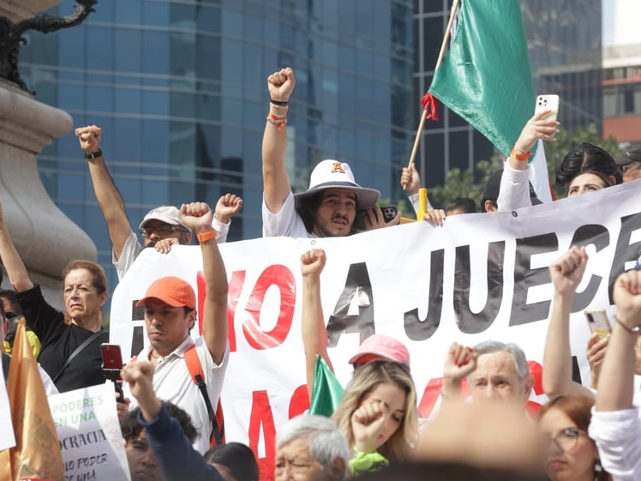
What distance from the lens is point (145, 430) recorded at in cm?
462

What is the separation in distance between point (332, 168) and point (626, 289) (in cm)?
294

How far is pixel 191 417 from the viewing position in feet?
18.3

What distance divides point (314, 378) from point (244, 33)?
151 feet

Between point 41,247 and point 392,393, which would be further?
point 41,247

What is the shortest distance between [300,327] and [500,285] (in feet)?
3.13

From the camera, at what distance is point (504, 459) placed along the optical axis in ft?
4.56

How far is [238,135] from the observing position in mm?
49993

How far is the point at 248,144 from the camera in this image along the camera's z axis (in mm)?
49994

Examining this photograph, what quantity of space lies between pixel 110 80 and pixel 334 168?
1700 inches

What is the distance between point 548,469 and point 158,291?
2230mm

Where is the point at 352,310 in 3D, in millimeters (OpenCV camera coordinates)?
(149, 326, 6746)

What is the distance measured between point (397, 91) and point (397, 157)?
106 inches

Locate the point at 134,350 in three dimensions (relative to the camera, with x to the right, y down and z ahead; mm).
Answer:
(-923, 545, 7224)

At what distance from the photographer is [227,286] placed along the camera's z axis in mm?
5874

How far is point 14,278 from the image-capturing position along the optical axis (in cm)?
680

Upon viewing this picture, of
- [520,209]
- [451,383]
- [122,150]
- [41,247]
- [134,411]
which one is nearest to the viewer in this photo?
[451,383]

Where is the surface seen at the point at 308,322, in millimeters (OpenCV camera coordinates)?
(-49, 322, 5695)

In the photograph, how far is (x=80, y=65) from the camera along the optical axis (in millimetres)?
49075

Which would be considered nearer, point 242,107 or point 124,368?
point 124,368

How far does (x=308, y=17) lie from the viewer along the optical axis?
173 feet

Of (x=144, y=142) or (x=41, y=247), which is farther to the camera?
(x=144, y=142)

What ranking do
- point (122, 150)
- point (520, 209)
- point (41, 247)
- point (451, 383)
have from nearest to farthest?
point (451, 383) → point (520, 209) → point (41, 247) → point (122, 150)
